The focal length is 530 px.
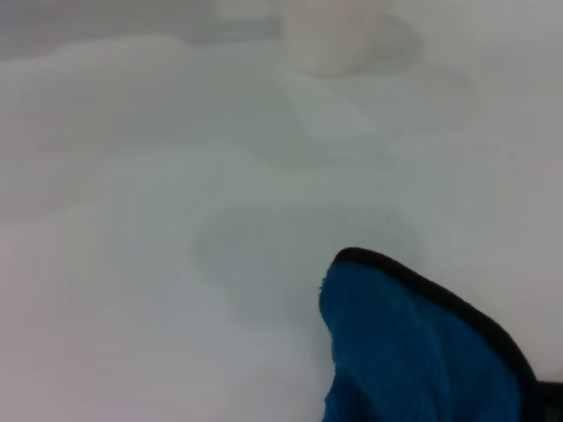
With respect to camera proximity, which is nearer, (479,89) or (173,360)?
(173,360)

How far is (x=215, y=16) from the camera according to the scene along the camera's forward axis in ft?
1.209

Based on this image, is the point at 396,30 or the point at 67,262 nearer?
the point at 67,262

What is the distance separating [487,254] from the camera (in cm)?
25.7

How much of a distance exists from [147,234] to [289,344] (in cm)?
8.9

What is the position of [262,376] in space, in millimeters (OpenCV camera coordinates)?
(-10, 69, 224)

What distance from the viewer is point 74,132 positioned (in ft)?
0.983

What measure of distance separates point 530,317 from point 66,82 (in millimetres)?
284

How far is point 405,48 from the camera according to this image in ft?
1.164

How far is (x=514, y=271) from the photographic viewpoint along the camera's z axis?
0.253 metres

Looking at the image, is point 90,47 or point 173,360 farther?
point 90,47

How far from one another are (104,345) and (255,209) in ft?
0.306

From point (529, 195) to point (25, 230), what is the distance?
0.253 metres

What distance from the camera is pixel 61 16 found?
361 mm

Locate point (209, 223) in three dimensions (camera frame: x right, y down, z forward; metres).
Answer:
(-0.038, 0.006, 0.263)

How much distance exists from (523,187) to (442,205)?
49 mm

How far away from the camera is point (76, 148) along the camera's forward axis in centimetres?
29.3

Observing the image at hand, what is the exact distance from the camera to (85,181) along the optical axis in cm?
28.0

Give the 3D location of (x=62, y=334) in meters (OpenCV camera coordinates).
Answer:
(-0.097, 0.053, 0.233)

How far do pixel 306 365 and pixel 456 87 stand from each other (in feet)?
0.664

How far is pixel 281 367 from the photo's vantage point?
226 millimetres
